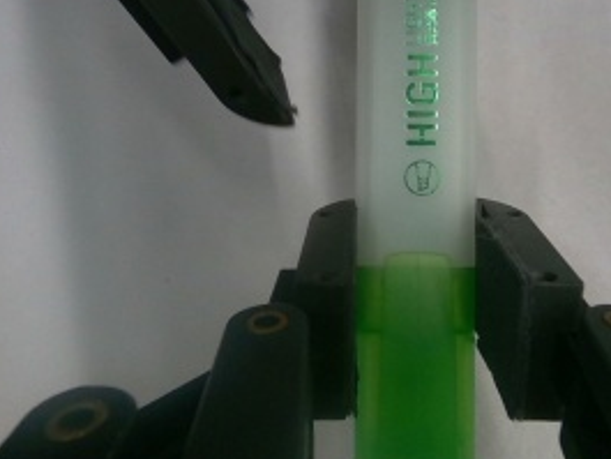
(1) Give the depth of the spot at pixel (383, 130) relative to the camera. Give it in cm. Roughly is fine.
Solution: 8 centimetres
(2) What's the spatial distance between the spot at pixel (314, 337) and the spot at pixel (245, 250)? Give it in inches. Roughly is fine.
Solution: 3 inches
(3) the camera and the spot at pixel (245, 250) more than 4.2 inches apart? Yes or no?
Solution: yes
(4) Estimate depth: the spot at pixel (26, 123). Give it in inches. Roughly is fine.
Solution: 6 inches
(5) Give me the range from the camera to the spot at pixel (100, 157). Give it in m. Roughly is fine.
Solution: 0.15 metres
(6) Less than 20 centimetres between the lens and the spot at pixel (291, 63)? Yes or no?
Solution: yes
